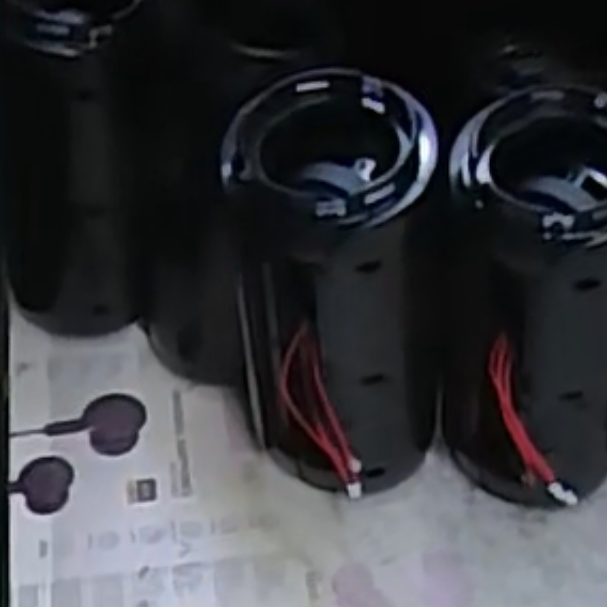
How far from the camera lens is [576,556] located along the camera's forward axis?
44.9 cm

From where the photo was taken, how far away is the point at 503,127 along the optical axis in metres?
0.391

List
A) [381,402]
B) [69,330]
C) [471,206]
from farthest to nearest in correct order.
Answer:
[69,330]
[381,402]
[471,206]

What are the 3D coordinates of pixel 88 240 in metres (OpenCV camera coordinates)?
(-0.079, -0.023, 0.498)

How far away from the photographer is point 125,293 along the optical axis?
0.520m

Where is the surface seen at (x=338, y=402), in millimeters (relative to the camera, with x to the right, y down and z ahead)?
(11, 32, 423)

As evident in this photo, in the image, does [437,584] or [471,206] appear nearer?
[471,206]

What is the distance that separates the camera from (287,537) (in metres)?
0.454

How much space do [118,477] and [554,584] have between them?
0.160 metres

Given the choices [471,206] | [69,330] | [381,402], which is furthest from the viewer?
[69,330]

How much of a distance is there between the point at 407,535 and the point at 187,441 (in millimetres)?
92

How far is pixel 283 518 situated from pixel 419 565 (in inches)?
2.05

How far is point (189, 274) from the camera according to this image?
50.7cm

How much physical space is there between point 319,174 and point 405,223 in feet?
0.125

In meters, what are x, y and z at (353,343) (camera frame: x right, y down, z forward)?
(0.015, 0.012, 0.403)

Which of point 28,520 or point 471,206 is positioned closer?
point 471,206

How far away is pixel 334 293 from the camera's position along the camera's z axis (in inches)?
15.32

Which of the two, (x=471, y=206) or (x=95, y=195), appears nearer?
(x=471, y=206)

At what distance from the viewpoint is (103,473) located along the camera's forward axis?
482mm

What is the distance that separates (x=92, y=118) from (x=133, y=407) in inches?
4.53

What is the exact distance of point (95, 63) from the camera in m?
0.431

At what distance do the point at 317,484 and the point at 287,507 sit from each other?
0.044 feet

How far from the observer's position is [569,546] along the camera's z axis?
452mm
